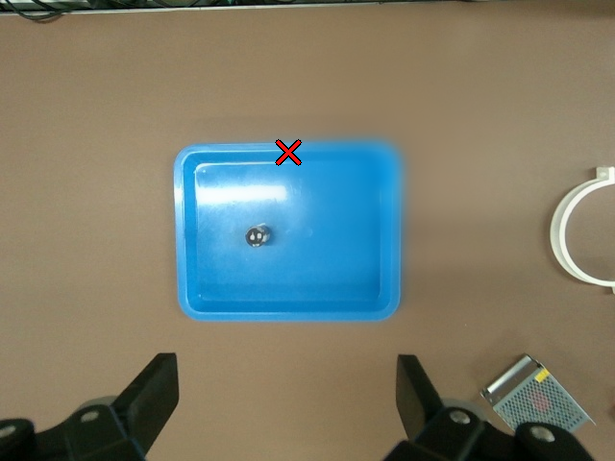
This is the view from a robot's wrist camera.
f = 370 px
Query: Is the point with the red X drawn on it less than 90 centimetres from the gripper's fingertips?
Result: yep
